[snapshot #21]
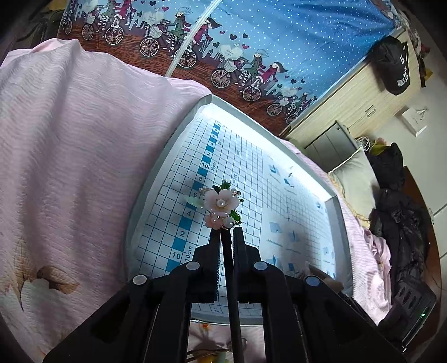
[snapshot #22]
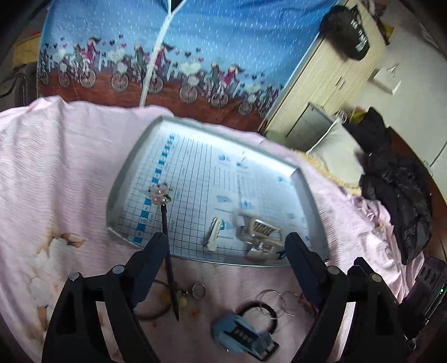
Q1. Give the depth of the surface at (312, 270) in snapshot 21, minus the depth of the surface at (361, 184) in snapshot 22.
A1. -46.8 centimeters

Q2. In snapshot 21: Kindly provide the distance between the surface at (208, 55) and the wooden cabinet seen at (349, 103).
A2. 94.2 centimeters

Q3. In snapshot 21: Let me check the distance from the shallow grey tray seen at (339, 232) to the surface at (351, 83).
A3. 100.6 centimeters

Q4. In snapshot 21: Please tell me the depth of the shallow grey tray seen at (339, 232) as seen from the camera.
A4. 29.6 centimeters

